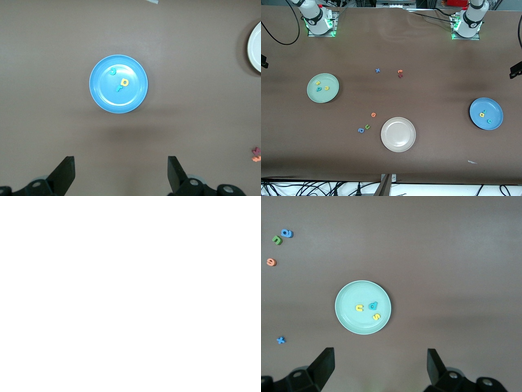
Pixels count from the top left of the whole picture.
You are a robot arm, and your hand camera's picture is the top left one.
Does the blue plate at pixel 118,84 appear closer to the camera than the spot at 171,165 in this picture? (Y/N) N.
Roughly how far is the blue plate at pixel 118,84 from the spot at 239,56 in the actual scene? 427 mm.
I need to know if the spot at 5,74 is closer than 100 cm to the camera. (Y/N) Y.
